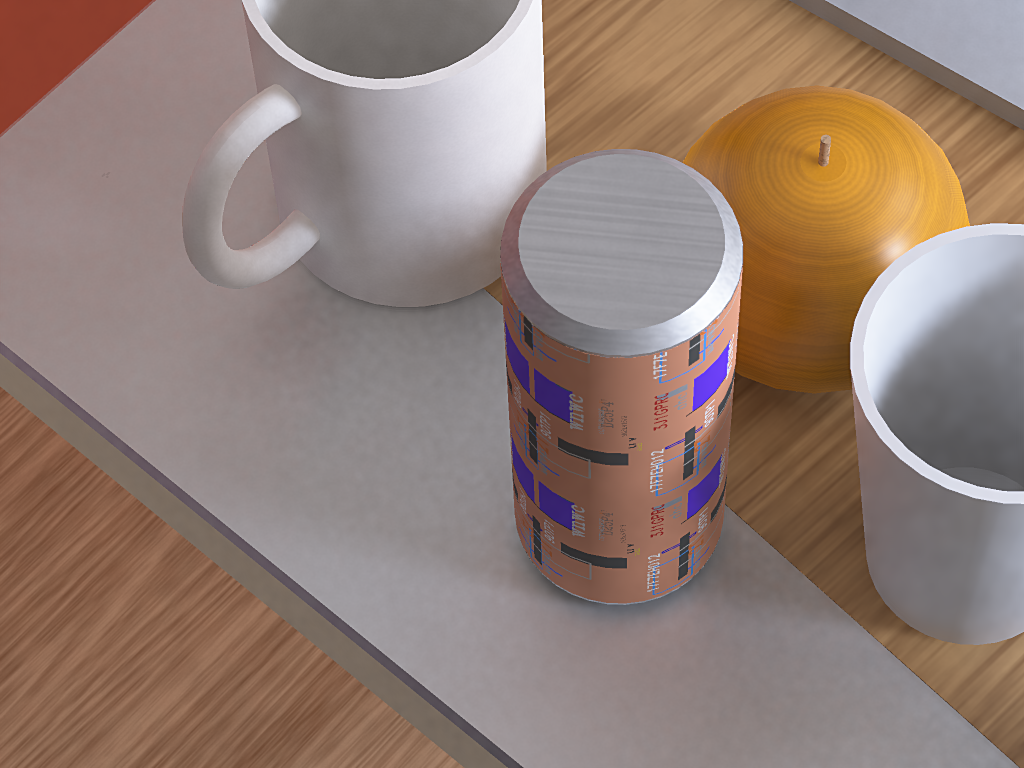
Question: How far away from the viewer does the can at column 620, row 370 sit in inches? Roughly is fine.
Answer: 26 in

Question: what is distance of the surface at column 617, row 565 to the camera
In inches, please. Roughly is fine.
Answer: 30 in

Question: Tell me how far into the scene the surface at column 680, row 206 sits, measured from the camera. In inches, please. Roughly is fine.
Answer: 27 in

